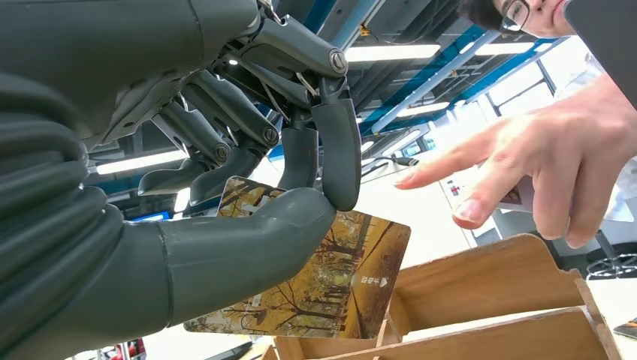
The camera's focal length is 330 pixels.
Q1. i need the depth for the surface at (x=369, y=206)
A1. 46.2 centimetres

